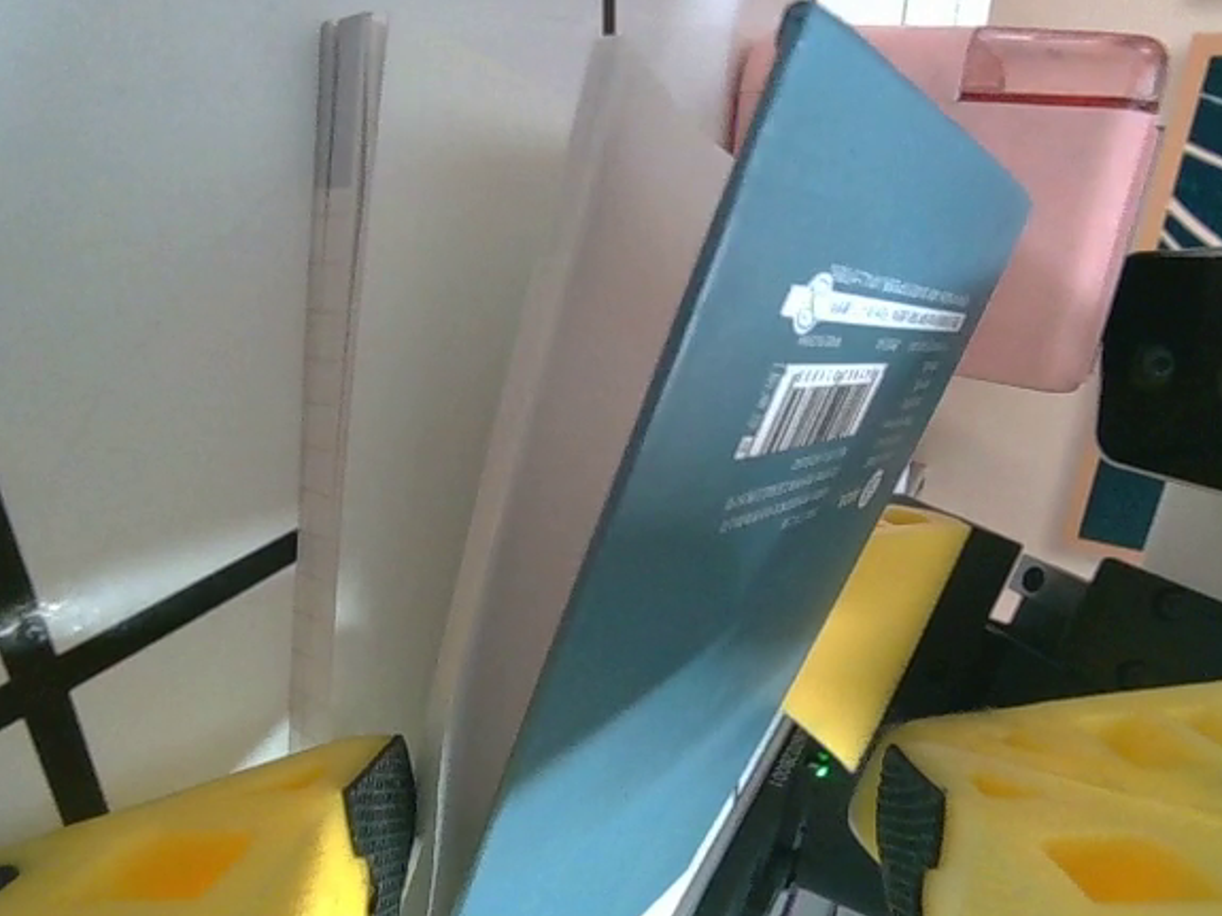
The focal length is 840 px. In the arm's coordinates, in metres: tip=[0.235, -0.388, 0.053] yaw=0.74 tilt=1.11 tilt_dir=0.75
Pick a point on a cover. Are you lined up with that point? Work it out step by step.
Cover: pixel (810, 494)
Going straight down, the gripper lands at: (366, 676)
Gap right in the picture ~ 0.029 m
Gap up in the picture ~ 0.025 m
Picture right, in the arm's axes = (cos(yaw), sin(yaw)) = (cos(0.74), sin(0.74)) = (0.738, 0.674)
Picture up, in the arm's axes = (-sin(yaw), cos(yaw)) = (-0.674, 0.738)
Move = gap right * picture right + gap up * picture up = 0.029 * (0.738, 0.674) + 0.025 * (-0.674, 0.738) = (0.005, 0.038) m
Goal = tip + move = (0.235, -0.388) + (0.005, 0.038) = (0.240, -0.350) m
Length of the move = sqrt(0.005**2 + 0.038**2) = 0.038 m
Lined up (within 0.02 m)? 0.038 >= 0.02, so no
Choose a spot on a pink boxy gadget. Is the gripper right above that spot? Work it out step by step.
Pink boxy gadget: pixel (1059, 260)
Going straight down, the gripper lands at: (366, 676)
Gap right in the picture ~ 0.100 m
Gap up in the picture ~ 0.043 m
Picture right, in the arm's axes = (cos(yaw), sin(yaw)) = (cos(0.74), sin(0.74)) = (0.738, 0.674)
Picture up, in the arm's axes = (-sin(yaw), cos(yaw)) = (-0.674, 0.738)
Move = gap right * picture right + gap up * picture up = 0.100 * (0.738, 0.674) + 0.043 * (-0.674, 0.738) = (0.045, 0.099) m
Goal = tip + move = (0.235, -0.388) + (0.045, 0.099) = (0.280, -0.289) m
Length of the move = sqrt(0.045**2 + 0.099**2) = 0.109 m
Lined up (within 0.02 m)? 0.109 >= 0.02, so no
